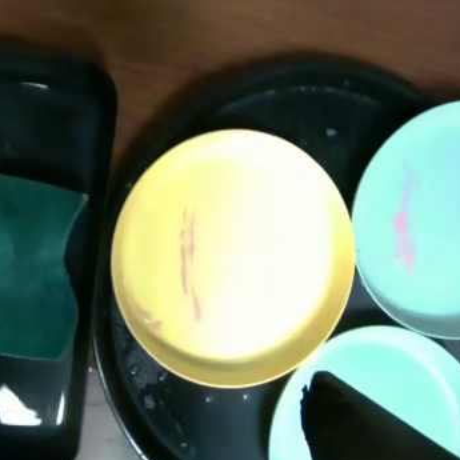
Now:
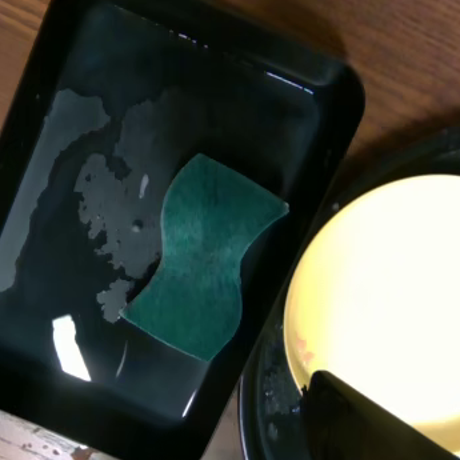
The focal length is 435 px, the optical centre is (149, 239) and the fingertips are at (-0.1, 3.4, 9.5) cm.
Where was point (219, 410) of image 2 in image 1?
[82, 397]
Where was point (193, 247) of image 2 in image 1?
[9, 259]
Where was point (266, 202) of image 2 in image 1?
[61, 198]
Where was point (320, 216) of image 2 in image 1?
[117, 197]
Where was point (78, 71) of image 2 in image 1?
out of view
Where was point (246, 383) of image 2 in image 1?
[104, 366]
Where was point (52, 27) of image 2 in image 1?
out of view
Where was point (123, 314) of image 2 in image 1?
out of view
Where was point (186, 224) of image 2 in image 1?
out of view
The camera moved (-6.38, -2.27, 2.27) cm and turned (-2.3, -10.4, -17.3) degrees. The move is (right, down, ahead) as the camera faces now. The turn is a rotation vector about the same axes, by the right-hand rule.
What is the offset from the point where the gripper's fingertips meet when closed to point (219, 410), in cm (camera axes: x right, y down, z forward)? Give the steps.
In image 1: (82, 397)
Lens distortion: small
With the camera's turn undone = (82, 397) rotated by (2.3, 10.4, 17.3) degrees = (121, 360)
Shift in x = 121 - 219 = -98 px
Pixels from centre = 121 - 149 = -28 px
Depth = (focal length × move right - pixels from centre × move ahead) / shift = (435 × (-6.38) - (-28) × 2.27) / (-98) = (-2775.3 - (-63.56)) / (-98) = -2711.74 / (-98) = 27.7 cm
Right of the camera = (x - centre x) × depth / focal length = (219 - 149) × 27.7 / 435 = 4.5 cm
Down from the camera = (y - centre y) × depth / focal length = (410 - 239) × 27.7 / 435 = 10.9 cm
From the fingertips = (right, down, depth) - fingertips = (4.5, 10.9, 27.7) - (-0.1, 3.4, 9.5) = (4.6, 7.5, 18.2) cm
Between the fingers? no
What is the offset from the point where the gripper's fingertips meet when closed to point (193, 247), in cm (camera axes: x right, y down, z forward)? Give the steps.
In image 1: (9, 259)
Lens distortion: small
With the camera's turn undone = (9, 259) rotated by (2.3, 10.4, 17.3) degrees = (94, 212)
Shift in x = 94 - 193 = -99 px
Pixels from centre = 94 - 149 = -55 px
Depth = (focal length × move right - pixels from centre × move ahead) / shift = (435 × (-6.38) - (-55) × 2.27) / (-99) = (-2775.3 - (-124.85)) / (-99) = -2650.45 / (-99) = 26.8 cm
Right of the camera = (x - centre x) × depth / focal length = (193 - 149) × 26.8 / 435 = 2.7 cm
Down from the camera = (y - centre y) × depth / focal length = (247 - 239) × 26.8 / 435 = 0.5 cm
From the fingertips = (right, down, depth) - fingertips = (2.7, 0.5, 26.8) - (-0.1, 3.4, 9.5) = (2.8, -2.9, 17.3) cm
Between the fingers? no
